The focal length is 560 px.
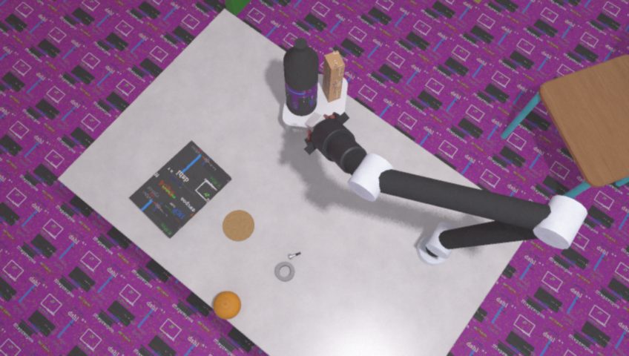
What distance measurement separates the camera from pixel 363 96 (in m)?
2.59

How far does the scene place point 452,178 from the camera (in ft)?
5.28

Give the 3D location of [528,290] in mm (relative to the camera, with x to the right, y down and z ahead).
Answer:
(892, 468, 2320)

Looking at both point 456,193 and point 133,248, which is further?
point 133,248

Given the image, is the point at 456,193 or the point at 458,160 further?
the point at 458,160

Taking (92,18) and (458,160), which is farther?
(92,18)

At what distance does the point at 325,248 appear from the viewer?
5.050 ft

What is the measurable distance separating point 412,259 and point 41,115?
1879 mm

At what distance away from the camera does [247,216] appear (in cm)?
155.9

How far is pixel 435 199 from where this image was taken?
3.299 ft

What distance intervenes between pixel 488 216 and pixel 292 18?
196.5 centimetres

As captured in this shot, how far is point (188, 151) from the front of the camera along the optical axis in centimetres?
159.7

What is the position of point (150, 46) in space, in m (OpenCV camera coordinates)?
(-0.778, -0.627, 2.650)

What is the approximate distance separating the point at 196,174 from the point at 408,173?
2.438 ft

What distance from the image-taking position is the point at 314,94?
148.5 cm

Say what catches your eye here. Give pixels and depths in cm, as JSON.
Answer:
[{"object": "box", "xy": [333, 76], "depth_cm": 144.3}, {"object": "coaster", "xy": [238, 225], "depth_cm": 155.1}, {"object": "book", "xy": [180, 189], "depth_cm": 156.2}]

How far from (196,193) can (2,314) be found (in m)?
1.27

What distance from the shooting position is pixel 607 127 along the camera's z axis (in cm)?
205.2
